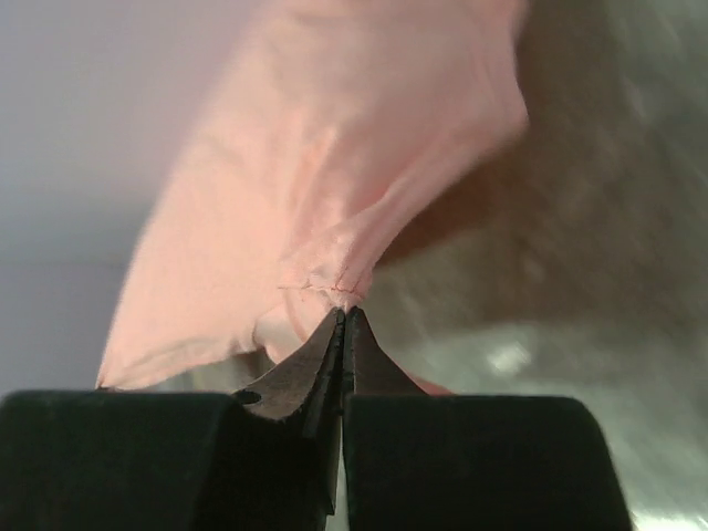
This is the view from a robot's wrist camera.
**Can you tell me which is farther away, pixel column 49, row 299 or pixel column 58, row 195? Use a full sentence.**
Of pixel column 49, row 299 and pixel column 58, row 195, the camera is farther from pixel column 49, row 299.

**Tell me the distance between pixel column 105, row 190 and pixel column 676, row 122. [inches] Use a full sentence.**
The actual distance between pixel column 105, row 190 and pixel column 676, row 122 is close to 26.8 in.

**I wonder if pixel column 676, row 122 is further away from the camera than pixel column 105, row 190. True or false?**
False

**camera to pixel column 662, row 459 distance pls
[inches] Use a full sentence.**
Pixel column 662, row 459 appears at a camera distance of 11.0 in.

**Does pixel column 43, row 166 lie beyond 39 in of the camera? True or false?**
False

